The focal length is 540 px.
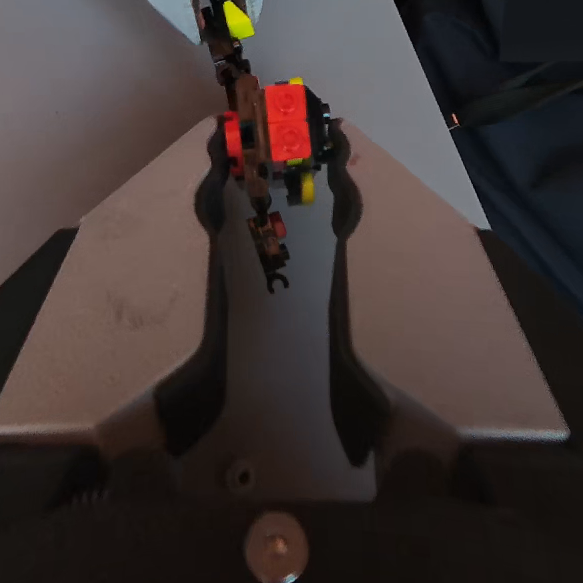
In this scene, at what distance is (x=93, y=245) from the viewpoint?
3.56 inches

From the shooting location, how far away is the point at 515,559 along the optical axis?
5.6cm

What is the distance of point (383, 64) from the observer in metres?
0.228

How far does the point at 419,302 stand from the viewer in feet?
0.272

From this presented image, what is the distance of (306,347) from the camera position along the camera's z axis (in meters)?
0.177

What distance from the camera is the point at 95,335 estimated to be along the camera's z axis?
7.7 centimetres

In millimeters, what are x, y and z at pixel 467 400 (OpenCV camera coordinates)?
(22, 12, 72)

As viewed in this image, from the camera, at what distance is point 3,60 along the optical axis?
14.0 centimetres

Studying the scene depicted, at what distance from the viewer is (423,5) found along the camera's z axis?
33.3cm

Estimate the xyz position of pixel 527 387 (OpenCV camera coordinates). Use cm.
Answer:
(3.0, 1.1, 7.3)

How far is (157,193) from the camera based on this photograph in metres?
0.100
